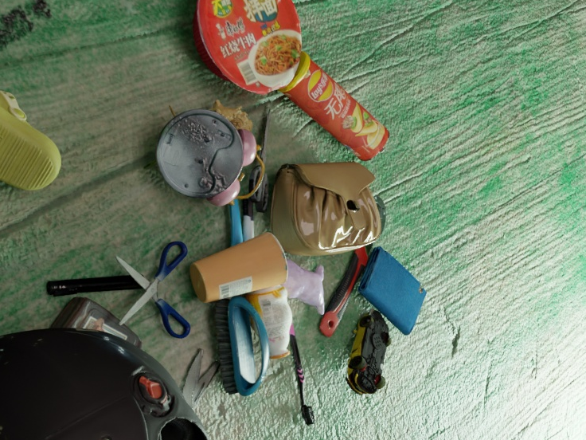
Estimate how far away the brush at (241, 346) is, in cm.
103.6
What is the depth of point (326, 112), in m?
1.145
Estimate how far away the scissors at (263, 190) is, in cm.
109.6
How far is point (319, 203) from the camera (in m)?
1.094
